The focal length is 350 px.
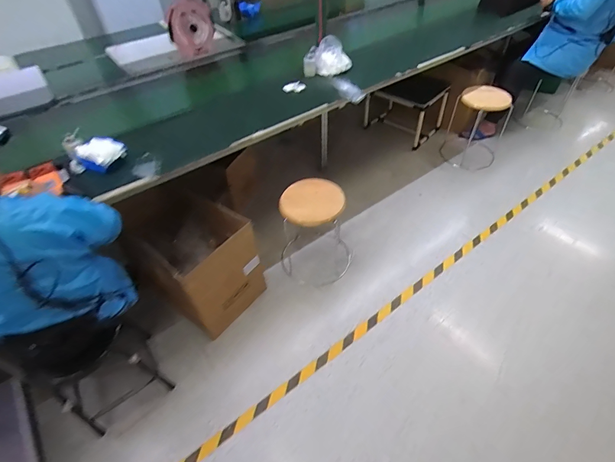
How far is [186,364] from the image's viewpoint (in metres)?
1.602

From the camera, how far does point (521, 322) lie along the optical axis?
169.4 cm

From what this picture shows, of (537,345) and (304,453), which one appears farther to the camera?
(537,345)

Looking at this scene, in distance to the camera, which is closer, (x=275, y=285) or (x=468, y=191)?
(x=275, y=285)

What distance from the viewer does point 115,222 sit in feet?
3.894

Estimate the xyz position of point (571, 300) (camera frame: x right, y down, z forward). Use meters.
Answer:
(1.428, 0.375, 1.835)

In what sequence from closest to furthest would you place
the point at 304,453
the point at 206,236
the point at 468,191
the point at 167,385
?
the point at 304,453 < the point at 167,385 < the point at 206,236 < the point at 468,191

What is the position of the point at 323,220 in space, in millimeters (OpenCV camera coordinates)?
(74, -49, 1601)

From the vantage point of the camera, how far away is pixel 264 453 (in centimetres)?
132.7

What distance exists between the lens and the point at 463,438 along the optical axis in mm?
1349

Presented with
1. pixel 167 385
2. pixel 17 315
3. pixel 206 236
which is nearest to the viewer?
pixel 17 315

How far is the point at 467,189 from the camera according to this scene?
2407 millimetres

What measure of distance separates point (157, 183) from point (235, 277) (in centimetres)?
51.8

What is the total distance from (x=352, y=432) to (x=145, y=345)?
1.010 meters

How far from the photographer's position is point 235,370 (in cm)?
161.9

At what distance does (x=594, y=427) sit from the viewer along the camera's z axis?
133.4cm

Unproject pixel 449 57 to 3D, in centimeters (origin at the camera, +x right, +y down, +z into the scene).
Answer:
(83.7, -102.1, 202.8)

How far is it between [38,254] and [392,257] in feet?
5.256

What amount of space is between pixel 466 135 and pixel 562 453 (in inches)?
81.36

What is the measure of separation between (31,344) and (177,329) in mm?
638

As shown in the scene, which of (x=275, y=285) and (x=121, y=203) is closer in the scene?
(x=121, y=203)

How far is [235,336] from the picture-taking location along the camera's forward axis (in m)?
1.674

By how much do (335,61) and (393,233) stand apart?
1.007 meters
